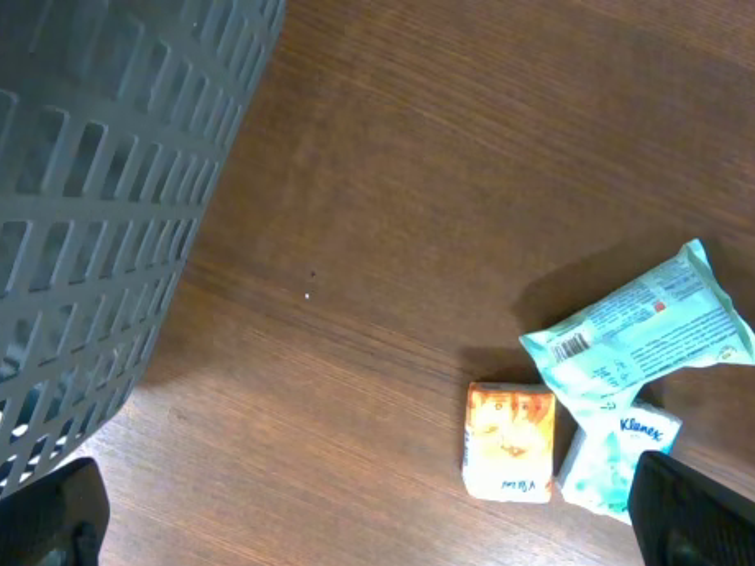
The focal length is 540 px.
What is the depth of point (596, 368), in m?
0.33
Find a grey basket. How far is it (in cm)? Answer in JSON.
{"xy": [45, 114], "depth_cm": 16.6}
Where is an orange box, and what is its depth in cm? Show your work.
Location: (507, 458)
Edge pixels: (506, 501), (511, 385)
Size in the image = √((511 − 506)² + (501 − 385)²) = 116 px
Actual size ≈ 7.8 cm
Depth = focal length × actual size / size in the image = 540 × 7.8 / 116 = 36.3 cm
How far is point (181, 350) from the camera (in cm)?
38.9
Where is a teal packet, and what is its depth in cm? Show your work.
Location: (663, 327)
Edge pixels: (558, 398), (731, 300)
Size in the image = √((731 − 558)² + (398 − 300)²) = 199 px
Actual size ≈ 11.6 cm
Depth = focal length × actual size / size in the image = 540 × 11.6 / 199 = 31.5 cm
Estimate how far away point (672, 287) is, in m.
0.32
